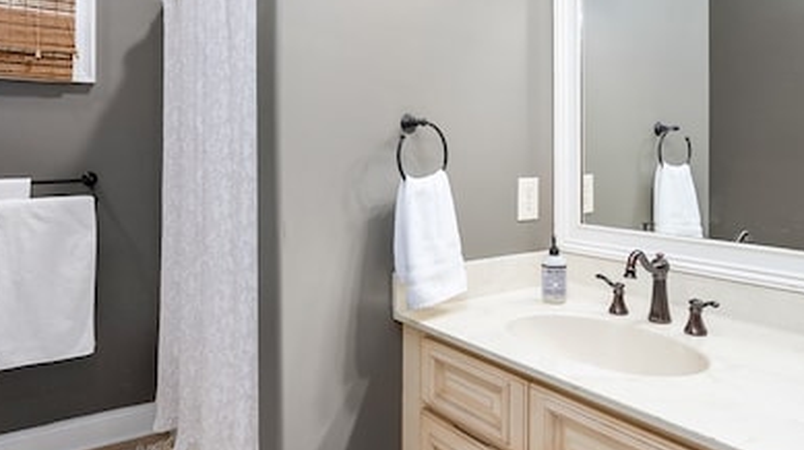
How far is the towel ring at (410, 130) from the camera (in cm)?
150.9
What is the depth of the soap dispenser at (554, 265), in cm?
157.2
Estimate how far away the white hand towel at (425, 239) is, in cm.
140.4
